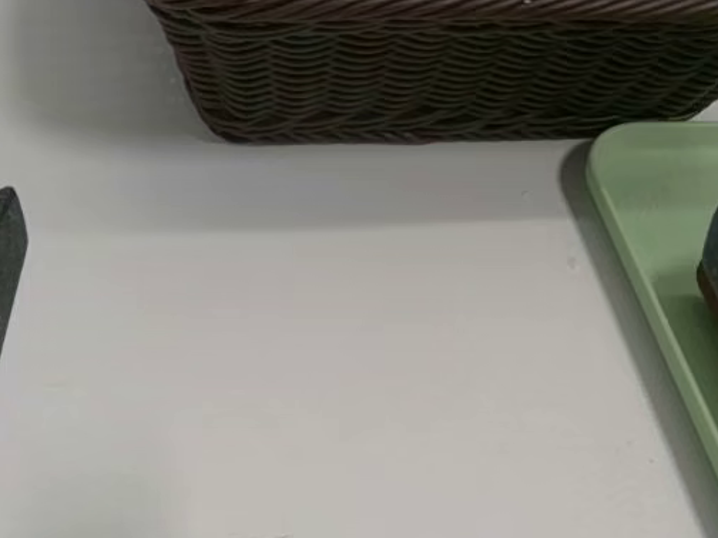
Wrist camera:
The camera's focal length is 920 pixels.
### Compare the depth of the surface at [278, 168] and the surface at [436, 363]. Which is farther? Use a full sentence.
In this photo, of the surface at [278, 168] and the surface at [436, 363], the more distant one is the surface at [278, 168].

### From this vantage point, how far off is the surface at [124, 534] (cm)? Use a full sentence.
Looking through the camera, the surface at [124, 534] is about 27.4 cm away.

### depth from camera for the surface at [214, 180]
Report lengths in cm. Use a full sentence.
The estimated depth of the surface at [214, 180] from the camera is 37.7 cm.

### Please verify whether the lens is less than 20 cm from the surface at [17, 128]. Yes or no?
no

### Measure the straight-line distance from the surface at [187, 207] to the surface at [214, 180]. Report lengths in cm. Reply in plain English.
Straight-line distance, the surface at [187, 207] to the surface at [214, 180]: 1.9 cm.

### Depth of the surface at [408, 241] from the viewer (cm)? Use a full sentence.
The z-distance from the camera to the surface at [408, 241] is 37.0 cm.

